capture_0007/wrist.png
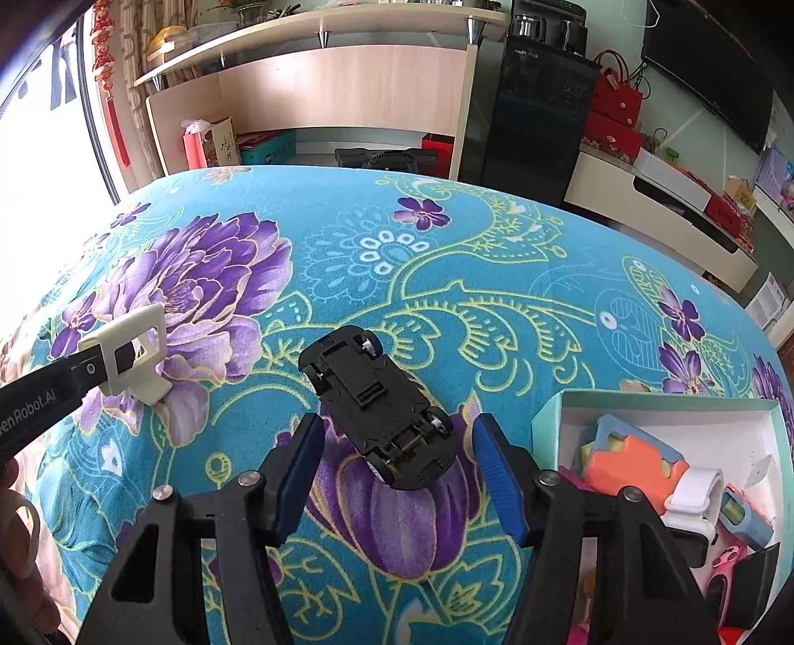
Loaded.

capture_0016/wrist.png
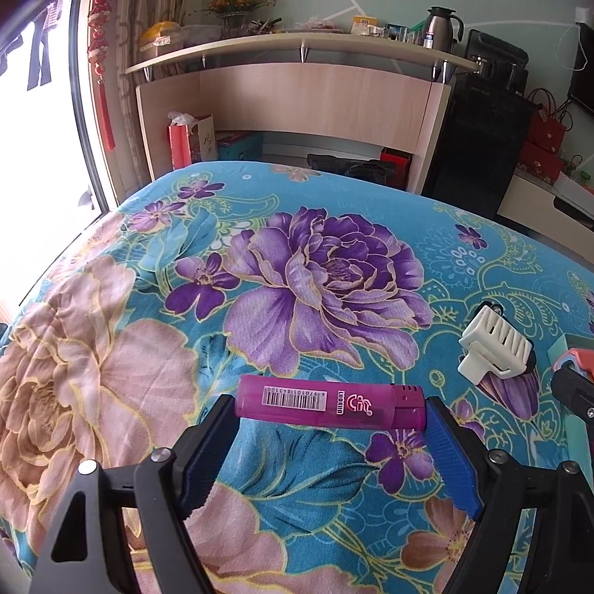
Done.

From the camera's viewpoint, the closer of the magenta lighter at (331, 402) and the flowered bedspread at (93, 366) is the magenta lighter.
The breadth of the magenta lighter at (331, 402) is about 0.02 meters.
